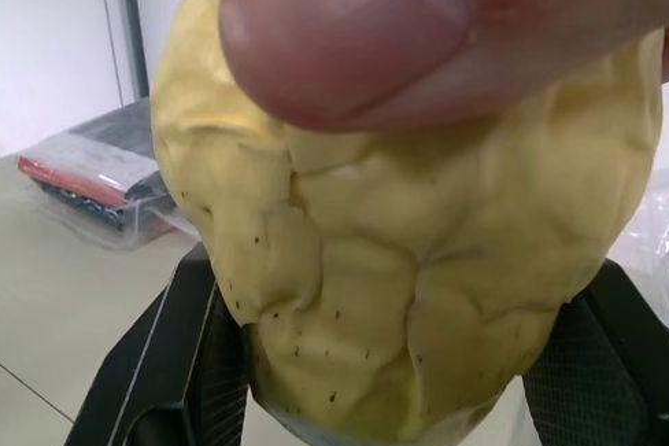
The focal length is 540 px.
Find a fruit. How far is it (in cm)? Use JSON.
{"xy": [398, 269], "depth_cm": 5.6}
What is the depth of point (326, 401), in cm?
6.5
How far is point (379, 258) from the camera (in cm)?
5.6
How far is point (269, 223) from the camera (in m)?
0.058
